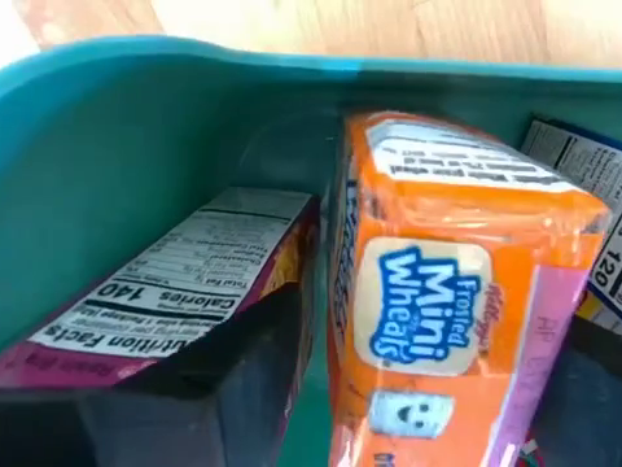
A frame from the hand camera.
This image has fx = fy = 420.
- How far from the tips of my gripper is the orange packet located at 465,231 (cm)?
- Estimated at 5.1 cm.
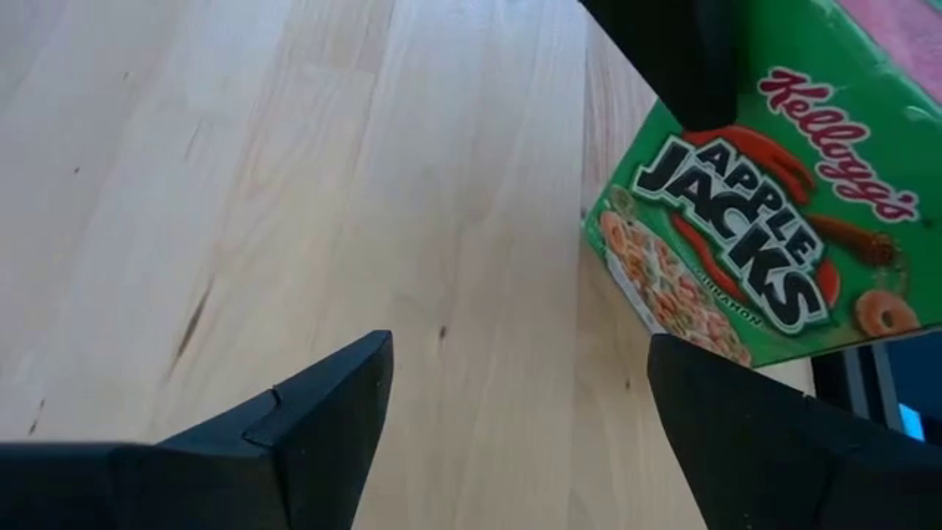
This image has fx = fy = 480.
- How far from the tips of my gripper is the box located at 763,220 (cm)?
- Estimated at 6.3 cm.
